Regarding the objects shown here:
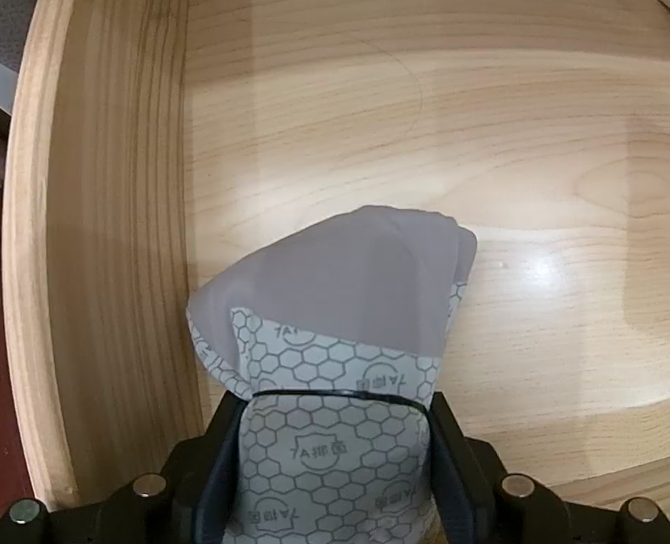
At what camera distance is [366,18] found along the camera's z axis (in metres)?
0.14

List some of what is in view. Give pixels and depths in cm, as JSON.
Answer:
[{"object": "wooden drawer", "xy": [112, 164], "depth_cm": 10.9}, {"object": "grey honeycomb-printed underwear", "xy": [333, 384], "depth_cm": 9.6}]

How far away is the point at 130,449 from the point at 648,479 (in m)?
0.17

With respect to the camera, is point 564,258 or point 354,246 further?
point 564,258

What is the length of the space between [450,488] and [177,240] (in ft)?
0.37

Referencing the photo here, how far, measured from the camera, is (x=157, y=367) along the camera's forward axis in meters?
0.12

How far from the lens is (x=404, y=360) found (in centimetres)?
9.8

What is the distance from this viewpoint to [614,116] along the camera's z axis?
5.15 inches

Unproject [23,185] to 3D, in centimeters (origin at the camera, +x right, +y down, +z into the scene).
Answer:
(-7.0, -2.0, 7.9)

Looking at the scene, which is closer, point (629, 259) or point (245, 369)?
point (245, 369)

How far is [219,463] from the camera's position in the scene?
8.2 centimetres

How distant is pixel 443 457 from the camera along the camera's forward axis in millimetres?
87

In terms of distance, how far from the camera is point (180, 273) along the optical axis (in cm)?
14.3

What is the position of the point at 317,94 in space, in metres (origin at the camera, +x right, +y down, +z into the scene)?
(-0.006, -0.062, 0.145)

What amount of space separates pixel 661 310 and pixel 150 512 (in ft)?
0.54

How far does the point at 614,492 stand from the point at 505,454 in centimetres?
4.2

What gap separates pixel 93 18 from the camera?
0.313 ft

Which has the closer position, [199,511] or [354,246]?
[199,511]
